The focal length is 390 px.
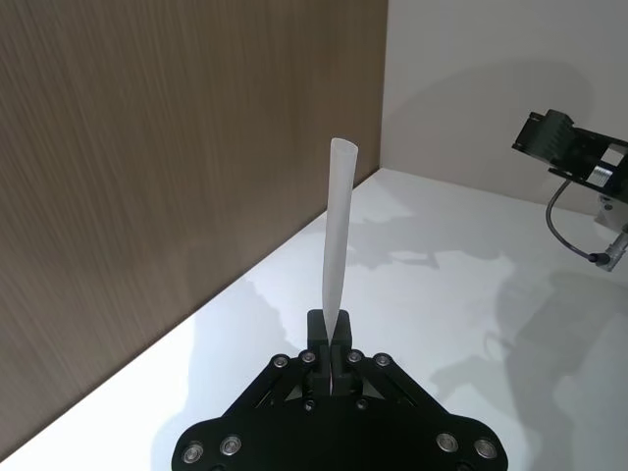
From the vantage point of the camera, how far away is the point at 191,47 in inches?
14.97

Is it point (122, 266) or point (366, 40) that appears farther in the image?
point (366, 40)

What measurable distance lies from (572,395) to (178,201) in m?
0.453

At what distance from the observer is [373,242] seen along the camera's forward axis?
2.008 feet

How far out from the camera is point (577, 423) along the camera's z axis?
0.356 meters

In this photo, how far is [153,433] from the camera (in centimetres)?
36.2

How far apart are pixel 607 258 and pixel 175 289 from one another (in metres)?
0.421

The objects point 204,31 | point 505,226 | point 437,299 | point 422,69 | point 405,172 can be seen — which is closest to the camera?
point 204,31

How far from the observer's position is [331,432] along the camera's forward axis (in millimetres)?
116

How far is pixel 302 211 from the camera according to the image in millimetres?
645

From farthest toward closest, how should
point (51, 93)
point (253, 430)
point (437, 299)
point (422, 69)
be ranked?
point (422, 69)
point (437, 299)
point (51, 93)
point (253, 430)

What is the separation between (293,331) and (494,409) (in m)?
0.224

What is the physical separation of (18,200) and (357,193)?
0.559 meters

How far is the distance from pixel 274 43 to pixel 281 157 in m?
0.148

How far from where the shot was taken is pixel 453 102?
27.26 inches

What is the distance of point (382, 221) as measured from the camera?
667 millimetres

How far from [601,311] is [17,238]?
62.2 cm

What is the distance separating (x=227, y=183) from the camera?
0.480 metres

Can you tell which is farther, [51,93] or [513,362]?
[513,362]

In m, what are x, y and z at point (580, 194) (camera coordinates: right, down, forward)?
(0.460, -0.074, 0.659)

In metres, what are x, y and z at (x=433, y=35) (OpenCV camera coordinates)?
(0.205, -0.344, 0.654)

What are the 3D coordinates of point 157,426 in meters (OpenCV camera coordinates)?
(-0.149, 0.181, 0.367)

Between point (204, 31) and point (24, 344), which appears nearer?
point (24, 344)
